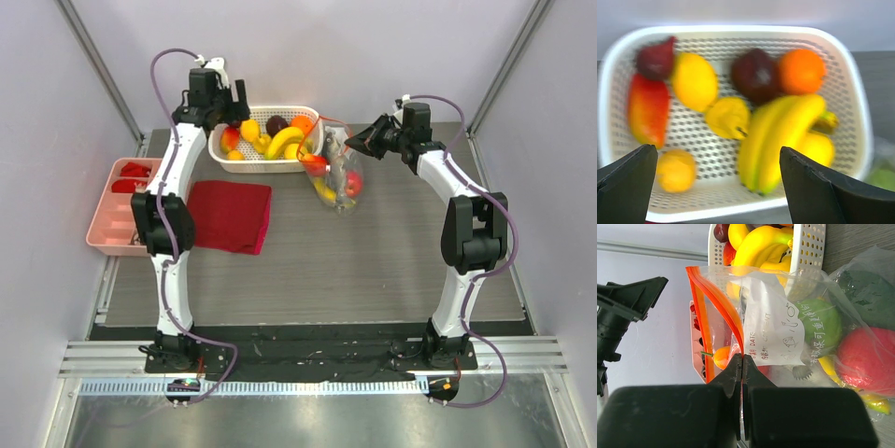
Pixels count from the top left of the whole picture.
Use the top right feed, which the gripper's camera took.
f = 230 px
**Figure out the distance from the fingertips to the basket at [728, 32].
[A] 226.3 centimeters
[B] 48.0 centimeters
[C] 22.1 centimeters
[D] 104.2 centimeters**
[C] 22.1 centimeters

